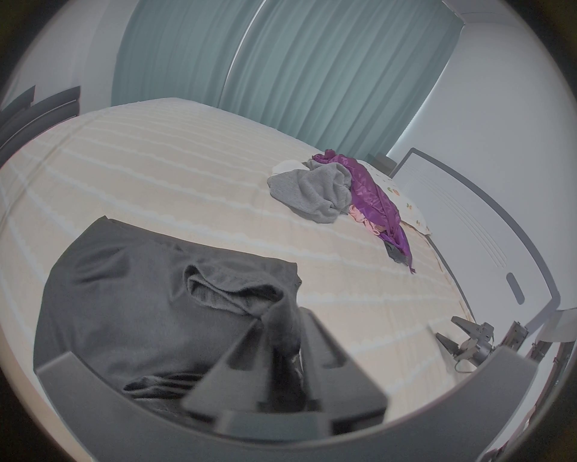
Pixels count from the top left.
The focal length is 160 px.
Question: the depth at point (233,126) (millimetres)? No need to be exact.
Answer: 659 mm.

Question: Please tell me the depth of point (198,176) as seen from the camera. Answer in millimetres. No need to be exact.
Answer: 281 mm.

Question: Can you tell how far point (343,213) is from the camera (millimetres)? No need to be exact.
Answer: 443 mm.

Question: Which has the larger distance to the camera, point (372,314) or point (224,135)?
Answer: Point (224,135).

Question: please estimate depth for point (397,104)
Answer in millimetres. No need to be exact.
Answer: 1013 mm.

